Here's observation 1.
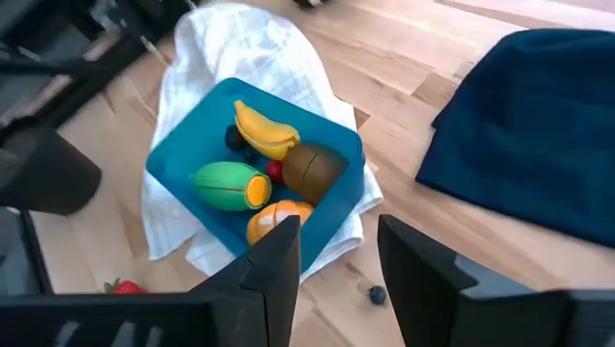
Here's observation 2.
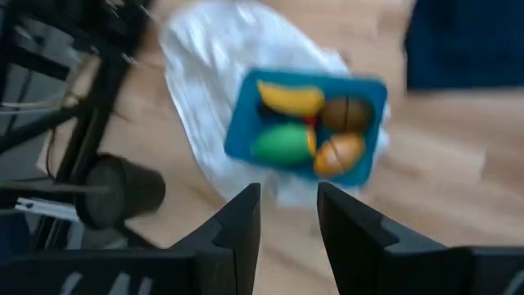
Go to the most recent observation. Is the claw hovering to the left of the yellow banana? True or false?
True.

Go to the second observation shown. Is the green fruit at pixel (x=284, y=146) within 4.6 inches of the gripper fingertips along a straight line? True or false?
False.

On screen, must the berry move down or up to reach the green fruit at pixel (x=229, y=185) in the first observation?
up

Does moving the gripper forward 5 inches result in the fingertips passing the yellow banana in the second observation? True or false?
False.

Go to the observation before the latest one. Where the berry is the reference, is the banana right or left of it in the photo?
left

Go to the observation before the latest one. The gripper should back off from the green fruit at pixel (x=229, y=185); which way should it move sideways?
right

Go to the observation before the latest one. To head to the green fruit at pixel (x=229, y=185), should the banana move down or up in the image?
down

